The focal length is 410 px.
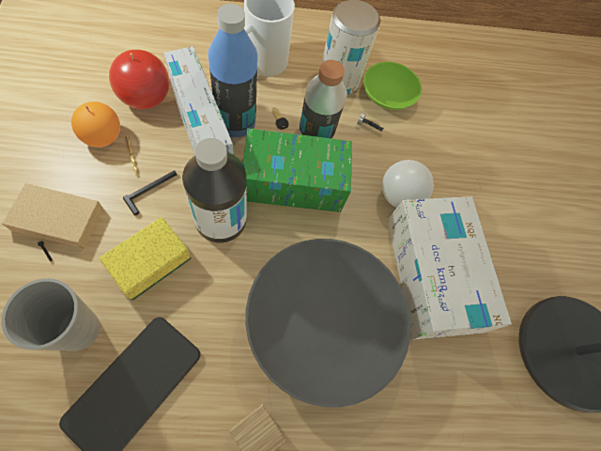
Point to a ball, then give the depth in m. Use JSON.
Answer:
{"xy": [407, 182], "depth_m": 0.526}

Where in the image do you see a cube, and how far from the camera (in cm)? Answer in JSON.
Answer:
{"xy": [257, 432], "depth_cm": 41.1}

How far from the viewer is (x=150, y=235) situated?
487 mm

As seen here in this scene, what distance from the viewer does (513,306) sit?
543mm

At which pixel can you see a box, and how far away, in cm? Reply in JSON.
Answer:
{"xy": [446, 268], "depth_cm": 48.4}

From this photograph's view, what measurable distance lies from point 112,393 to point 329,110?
0.417 m

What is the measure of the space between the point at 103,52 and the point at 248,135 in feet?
0.999

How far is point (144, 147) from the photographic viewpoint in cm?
57.2

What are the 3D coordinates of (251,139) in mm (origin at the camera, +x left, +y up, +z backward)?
(63, 110, -524)

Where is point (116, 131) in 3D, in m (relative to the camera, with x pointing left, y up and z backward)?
(0.248, 0.127, -0.545)

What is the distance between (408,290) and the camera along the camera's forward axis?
512mm

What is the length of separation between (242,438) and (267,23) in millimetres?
510

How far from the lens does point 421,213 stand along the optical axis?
20.05 inches

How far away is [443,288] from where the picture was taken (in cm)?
47.3

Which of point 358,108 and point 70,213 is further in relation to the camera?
point 358,108

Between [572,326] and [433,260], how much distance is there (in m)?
0.208

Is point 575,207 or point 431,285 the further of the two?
point 575,207

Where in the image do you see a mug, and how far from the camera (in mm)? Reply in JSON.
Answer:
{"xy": [269, 33], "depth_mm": 573}

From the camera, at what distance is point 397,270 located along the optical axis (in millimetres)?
544

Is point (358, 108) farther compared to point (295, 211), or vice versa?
point (358, 108)

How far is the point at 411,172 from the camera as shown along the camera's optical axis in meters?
0.528
